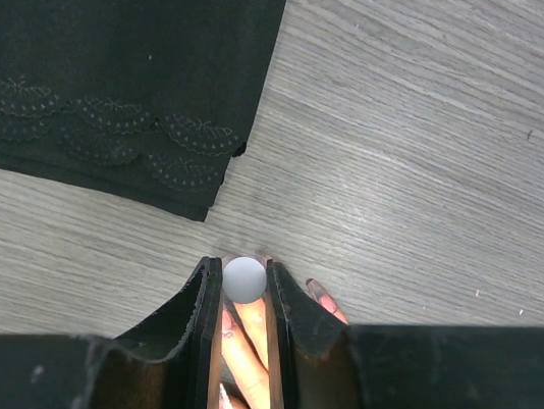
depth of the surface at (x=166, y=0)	15.9 centimeters
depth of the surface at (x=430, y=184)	21.0 centimeters
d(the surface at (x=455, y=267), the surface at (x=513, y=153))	6.7 centimeters
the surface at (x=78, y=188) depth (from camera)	18.3 centimeters
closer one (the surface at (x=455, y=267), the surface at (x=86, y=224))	The surface at (x=86, y=224)
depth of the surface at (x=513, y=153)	21.3 centimeters
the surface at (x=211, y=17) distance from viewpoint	16.3 centimeters
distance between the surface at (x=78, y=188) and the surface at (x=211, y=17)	9.6 centimeters
